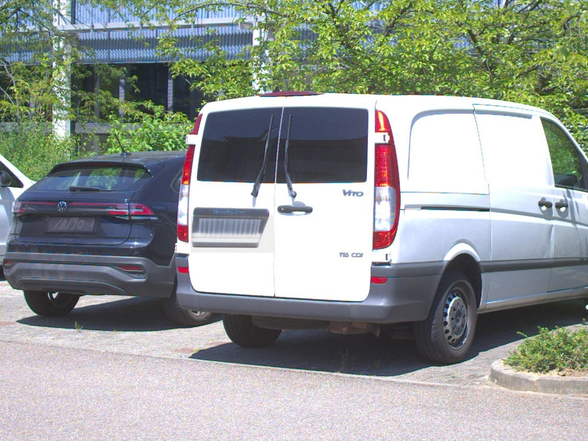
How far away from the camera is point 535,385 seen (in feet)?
27.7

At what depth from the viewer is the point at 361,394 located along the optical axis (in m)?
8.67

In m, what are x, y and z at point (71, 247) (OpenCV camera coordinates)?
(-1.85, 0.22, 11.42)

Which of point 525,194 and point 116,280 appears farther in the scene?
point 116,280

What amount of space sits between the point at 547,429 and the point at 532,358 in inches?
47.6

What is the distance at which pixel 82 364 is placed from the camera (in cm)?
992

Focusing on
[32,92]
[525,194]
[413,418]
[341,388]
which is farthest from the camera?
[32,92]

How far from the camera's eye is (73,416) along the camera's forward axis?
26.4 feet

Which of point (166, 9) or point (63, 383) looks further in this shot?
point (166, 9)

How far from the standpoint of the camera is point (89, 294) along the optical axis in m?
11.5

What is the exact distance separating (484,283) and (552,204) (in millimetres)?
1202

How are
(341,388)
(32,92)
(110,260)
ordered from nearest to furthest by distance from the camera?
(341,388) → (110,260) → (32,92)

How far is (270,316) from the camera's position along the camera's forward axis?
924 cm

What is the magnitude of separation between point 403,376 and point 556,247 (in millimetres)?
2081

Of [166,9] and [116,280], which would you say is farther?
[166,9]

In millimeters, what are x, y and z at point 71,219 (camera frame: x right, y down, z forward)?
(-1860, -9, 11524)

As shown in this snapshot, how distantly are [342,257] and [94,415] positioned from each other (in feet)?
6.53

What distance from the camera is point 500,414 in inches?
313

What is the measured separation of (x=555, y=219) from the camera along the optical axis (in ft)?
35.4

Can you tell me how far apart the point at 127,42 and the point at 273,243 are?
2411cm

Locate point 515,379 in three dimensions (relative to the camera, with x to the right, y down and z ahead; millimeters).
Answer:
(1388, 989, 8585)

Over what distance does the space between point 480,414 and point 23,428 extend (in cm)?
262

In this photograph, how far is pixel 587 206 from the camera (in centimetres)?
1133
